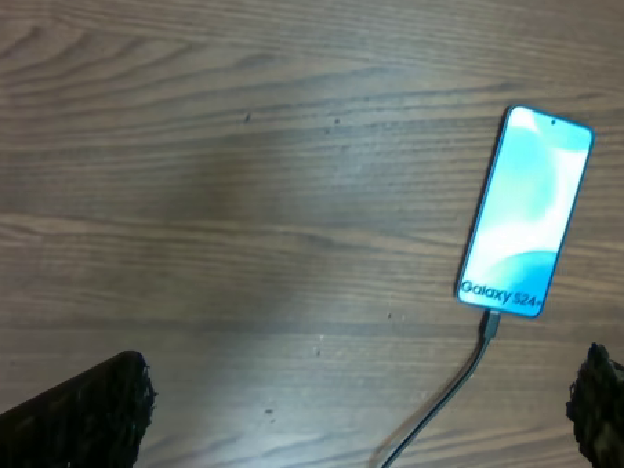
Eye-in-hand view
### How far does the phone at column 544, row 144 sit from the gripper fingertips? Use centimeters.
29.8 centimetres.

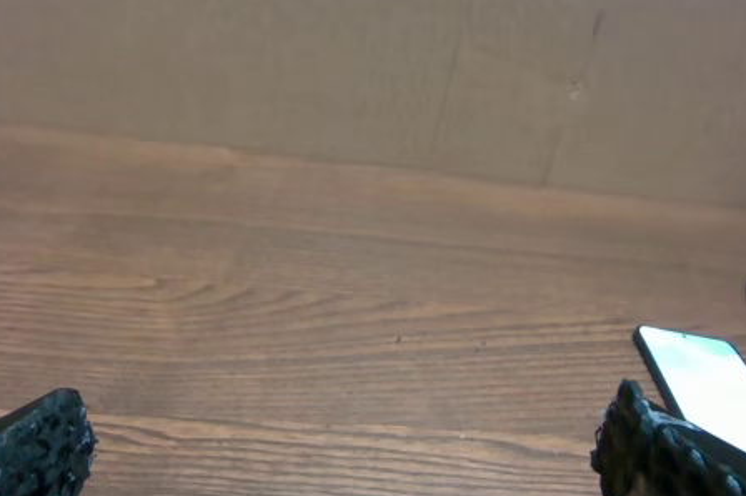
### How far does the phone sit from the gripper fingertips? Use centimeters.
36.9 centimetres.

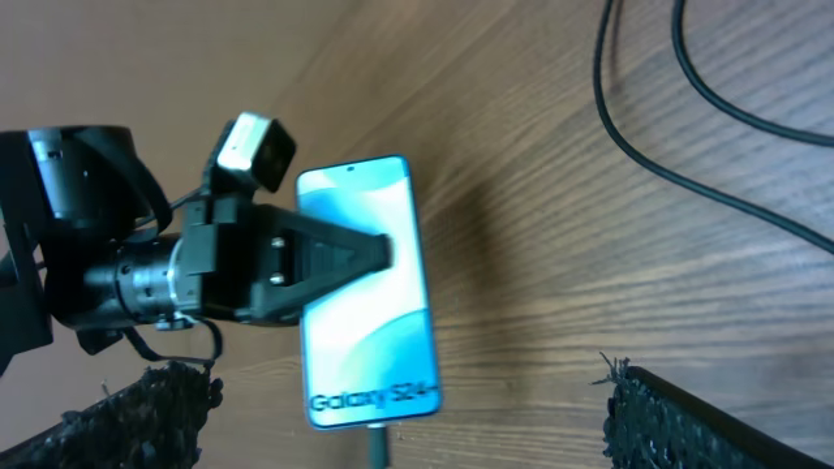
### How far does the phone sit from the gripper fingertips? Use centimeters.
14.8 centimetres.

